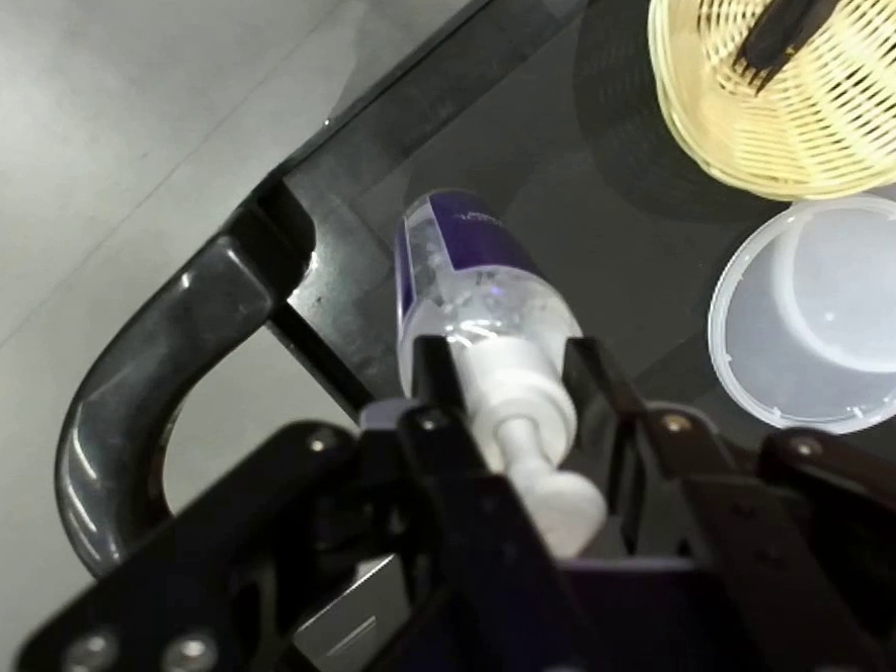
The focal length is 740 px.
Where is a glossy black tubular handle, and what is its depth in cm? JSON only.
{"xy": [236, 280], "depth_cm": 28.9}
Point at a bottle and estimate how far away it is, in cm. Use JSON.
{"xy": [474, 294], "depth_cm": 18.5}
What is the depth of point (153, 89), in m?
1.09
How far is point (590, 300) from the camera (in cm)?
36.6
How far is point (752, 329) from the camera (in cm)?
36.1
